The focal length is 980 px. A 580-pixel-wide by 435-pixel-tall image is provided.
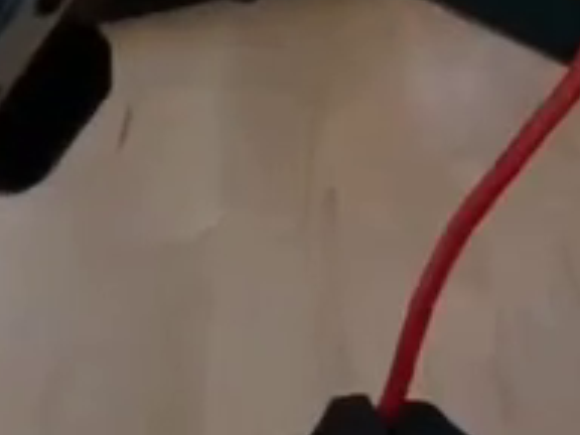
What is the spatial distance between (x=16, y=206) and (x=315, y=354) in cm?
15.3

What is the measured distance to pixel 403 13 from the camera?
17.20 inches

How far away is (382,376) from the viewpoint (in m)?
0.27

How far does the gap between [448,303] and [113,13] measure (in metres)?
0.28

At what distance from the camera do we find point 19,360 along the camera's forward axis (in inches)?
11.91

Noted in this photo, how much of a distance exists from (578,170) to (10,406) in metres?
0.19

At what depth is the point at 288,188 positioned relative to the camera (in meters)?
0.35

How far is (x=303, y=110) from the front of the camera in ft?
1.27

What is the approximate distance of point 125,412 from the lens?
275 mm

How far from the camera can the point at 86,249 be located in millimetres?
342

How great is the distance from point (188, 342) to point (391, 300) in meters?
0.06

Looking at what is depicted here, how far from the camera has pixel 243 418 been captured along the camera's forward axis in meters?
0.26

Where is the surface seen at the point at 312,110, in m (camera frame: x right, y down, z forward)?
(0.009, -0.041, 0.386)

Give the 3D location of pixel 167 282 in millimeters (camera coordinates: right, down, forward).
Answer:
(-40, 21, 318)

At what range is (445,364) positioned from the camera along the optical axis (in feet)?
0.87

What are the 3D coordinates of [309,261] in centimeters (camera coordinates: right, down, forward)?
(0.6, 1.4, 31.2)
